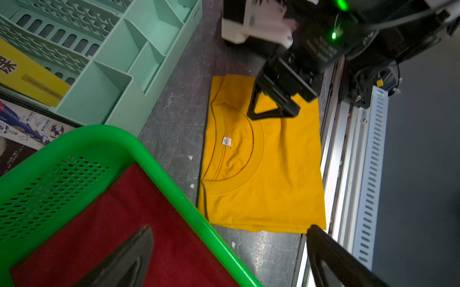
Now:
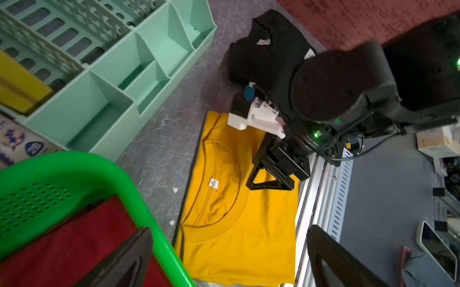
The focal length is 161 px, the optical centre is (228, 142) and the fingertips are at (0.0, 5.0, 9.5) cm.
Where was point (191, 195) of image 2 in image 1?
[207, 154]
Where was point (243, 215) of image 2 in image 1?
[261, 167]
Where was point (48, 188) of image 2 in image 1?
[83, 161]
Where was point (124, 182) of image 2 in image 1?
[138, 147]
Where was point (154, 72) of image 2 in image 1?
[151, 55]
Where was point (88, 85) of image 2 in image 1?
[96, 75]
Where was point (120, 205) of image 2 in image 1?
[140, 170]
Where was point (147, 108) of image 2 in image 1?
[150, 87]
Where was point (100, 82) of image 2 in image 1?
[105, 70]
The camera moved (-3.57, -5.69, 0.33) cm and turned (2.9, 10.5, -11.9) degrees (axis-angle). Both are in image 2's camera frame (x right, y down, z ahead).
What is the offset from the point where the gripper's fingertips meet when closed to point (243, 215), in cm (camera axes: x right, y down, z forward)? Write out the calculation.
Match in image 1: (261, 167)
Lens distortion: small, but non-square pixels can throw off triangulation
Depth ≈ 29.9 cm
Right of the camera ≈ 2.8 cm
Down from the camera ≈ 12.7 cm
Offset = (right, down, depth) − fingertips = (2.8, 12.7, 29.9) − (0.0, 5.0, 9.5) = (2.8, 7.7, 20.4) cm
Between the fingers? no
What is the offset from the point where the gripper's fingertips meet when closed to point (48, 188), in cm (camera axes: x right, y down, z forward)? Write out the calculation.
Match in image 1: (83, 161)
Lens distortion: small
Corrected for the turn = (83, 161) rotated by (-2.9, -10.5, 11.9) degrees = (16, 134)
Disparity in y = 134 − 188 = -54 px
Pixels from centre = 134 − 142 = -8 px
Depth = (focal length × move down − pixels from centre × move ahead) ÷ disparity = (161 × (-5.69) − (-8) × 0.33) ÷ (-54) = (-916.09 − (-2.64)) ÷ (-54) = -913.45 ÷ (-54) = 16.9 cm
Right of the camera ≈ -19.0 cm
Down from the camera ≈ 4.5 cm
Offset = (right, down, depth) − fingertips = (-19.0, 4.5, 16.9) − (0.0, 5.0, 9.5) = (-19.0, -0.5, 7.4) cm
Between the fingers? no
